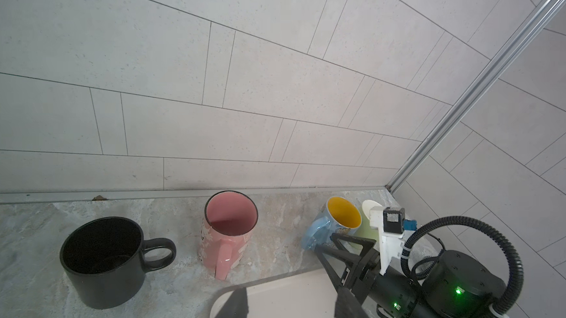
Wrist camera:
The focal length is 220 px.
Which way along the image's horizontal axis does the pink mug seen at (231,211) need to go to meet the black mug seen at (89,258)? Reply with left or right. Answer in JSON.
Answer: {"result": "left"}
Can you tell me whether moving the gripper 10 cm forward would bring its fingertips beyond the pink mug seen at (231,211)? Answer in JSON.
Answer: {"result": false}
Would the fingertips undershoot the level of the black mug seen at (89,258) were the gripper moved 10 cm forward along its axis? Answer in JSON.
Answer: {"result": true}
